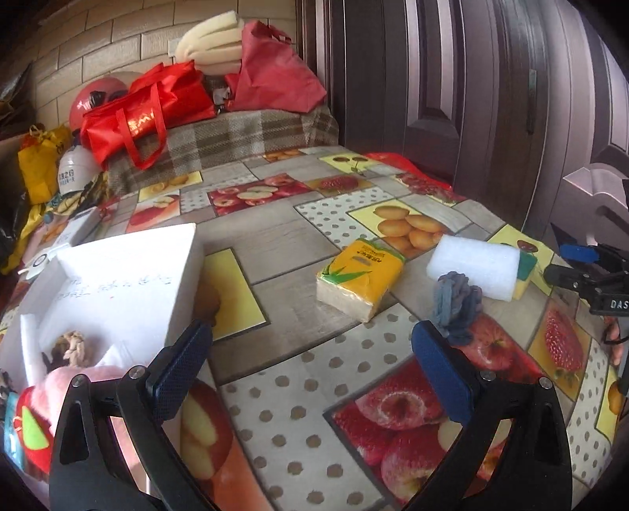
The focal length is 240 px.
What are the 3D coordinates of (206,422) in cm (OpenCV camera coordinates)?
(-6.5, 10.3, 11.5)

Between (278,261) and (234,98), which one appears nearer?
(278,261)

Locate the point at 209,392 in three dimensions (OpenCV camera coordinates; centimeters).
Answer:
(-6.7, 9.0, 13.2)

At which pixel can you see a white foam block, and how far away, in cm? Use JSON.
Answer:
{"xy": [476, 267], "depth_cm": 17.8}

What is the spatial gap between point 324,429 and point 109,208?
576 millimetres

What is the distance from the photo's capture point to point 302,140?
67.0 centimetres

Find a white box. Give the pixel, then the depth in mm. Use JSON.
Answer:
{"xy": [130, 283], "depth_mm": 209}

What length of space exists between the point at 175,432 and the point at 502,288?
10.31 inches

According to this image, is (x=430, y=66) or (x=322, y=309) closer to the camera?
(x=322, y=309)

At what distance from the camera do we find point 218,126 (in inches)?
22.55

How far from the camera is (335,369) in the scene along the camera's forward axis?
0.493 feet

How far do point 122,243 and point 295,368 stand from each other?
23.3 centimetres

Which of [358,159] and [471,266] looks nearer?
[471,266]

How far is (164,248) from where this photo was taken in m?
0.228

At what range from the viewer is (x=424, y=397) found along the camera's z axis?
125 mm

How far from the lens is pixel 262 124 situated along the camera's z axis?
2.011 ft

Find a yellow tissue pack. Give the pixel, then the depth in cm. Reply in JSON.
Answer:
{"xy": [360, 277], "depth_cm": 18.3}

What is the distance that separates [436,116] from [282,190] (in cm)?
57.1

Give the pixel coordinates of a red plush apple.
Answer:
(32, 432)

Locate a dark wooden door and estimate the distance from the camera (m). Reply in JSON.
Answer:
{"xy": [452, 79], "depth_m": 0.465}

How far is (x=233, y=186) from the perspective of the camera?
0.417 m

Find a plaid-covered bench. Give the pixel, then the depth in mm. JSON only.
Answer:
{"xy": [244, 134], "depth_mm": 613}

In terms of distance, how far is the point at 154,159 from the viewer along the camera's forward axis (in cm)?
51.2
